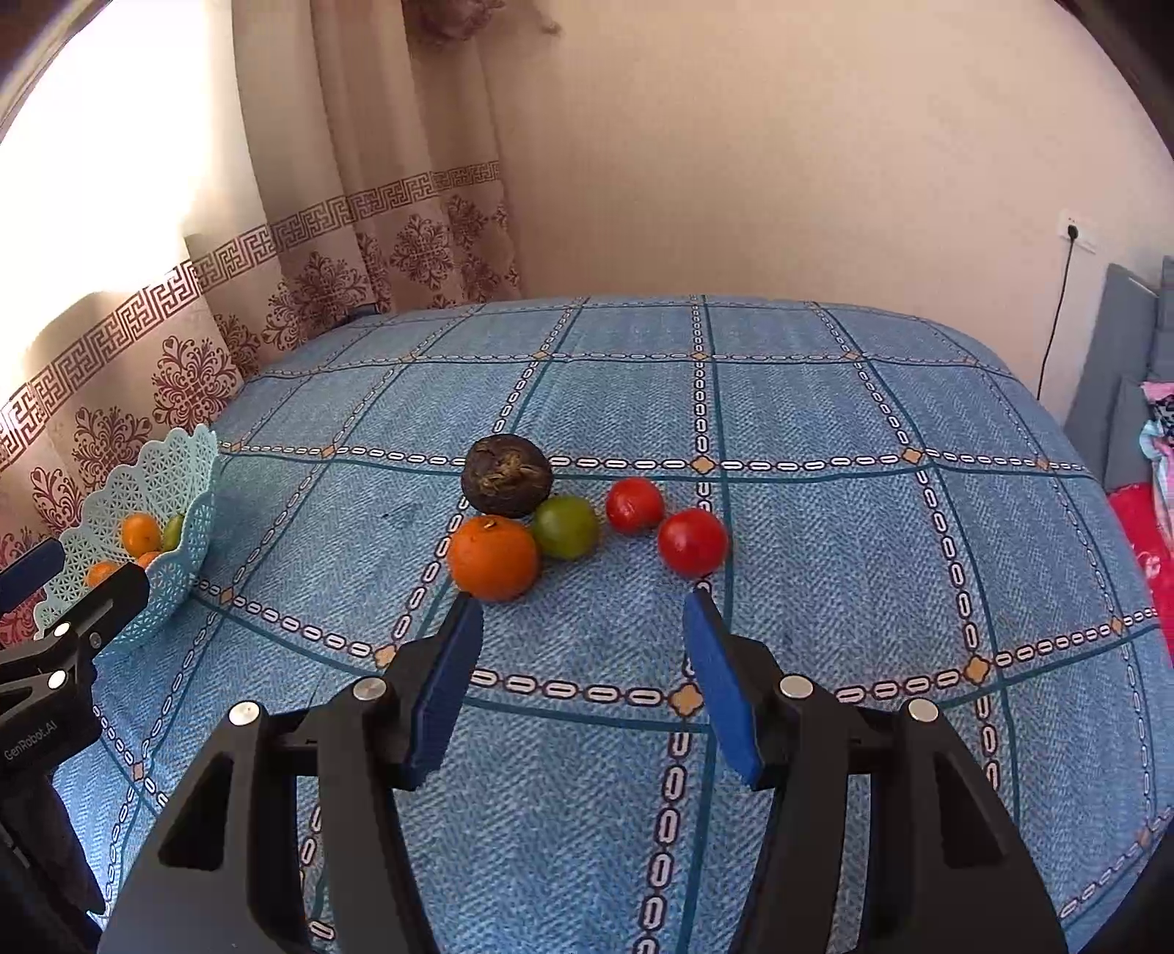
Operator: In the camera view, does sliding the red tomato at pixel (690, 541) toward the dark wrinkled fruit at pixel (507, 475) mean moving it right or left?
Robot: left
Operator: Which way do you tap the red tomato at pixel (690, 541), left or right in this view, to open the gap between it and the dark wrinkled fruit at pixel (507, 475)?
Robot: right
